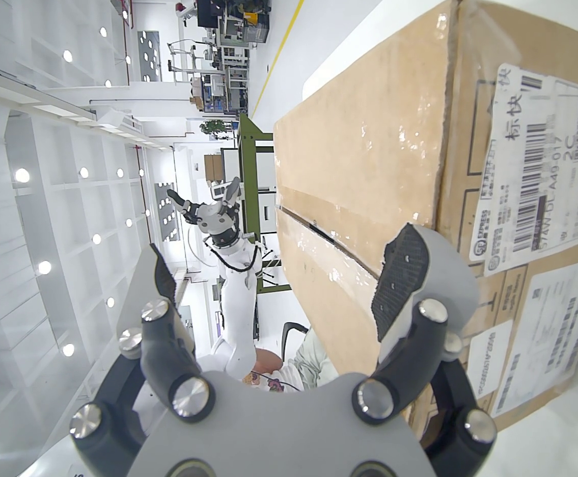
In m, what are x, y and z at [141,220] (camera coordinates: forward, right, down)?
(6.287, -3.838, -0.457)

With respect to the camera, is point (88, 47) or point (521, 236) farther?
point (88, 47)

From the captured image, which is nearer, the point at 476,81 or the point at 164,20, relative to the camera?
the point at 476,81

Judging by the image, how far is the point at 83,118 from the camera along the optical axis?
13.944ft

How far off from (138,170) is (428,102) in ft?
24.675

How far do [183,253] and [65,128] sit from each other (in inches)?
138.22

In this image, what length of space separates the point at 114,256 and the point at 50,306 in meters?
1.534

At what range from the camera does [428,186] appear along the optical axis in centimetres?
9.0

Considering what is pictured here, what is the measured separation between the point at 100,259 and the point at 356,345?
6189mm

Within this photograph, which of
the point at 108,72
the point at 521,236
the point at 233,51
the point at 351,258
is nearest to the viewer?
the point at 521,236

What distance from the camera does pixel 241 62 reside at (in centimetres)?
405.2

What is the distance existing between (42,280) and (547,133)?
587.6 centimetres

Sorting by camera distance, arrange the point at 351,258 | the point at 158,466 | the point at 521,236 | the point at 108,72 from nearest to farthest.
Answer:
1. the point at 158,466
2. the point at 521,236
3. the point at 351,258
4. the point at 108,72

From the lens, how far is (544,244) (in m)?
0.104

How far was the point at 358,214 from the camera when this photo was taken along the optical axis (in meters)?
0.142

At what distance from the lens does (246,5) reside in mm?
2703

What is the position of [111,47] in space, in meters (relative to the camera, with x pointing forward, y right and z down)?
(4.858, -3.884, -4.151)

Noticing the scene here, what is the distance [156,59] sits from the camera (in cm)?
528.3

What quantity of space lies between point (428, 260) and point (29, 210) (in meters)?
5.585

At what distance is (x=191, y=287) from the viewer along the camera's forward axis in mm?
6239

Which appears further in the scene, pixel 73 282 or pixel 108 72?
pixel 108 72

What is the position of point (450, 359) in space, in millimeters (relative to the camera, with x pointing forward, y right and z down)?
(72, 50, 38)

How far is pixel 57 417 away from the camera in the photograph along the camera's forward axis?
368.3 centimetres
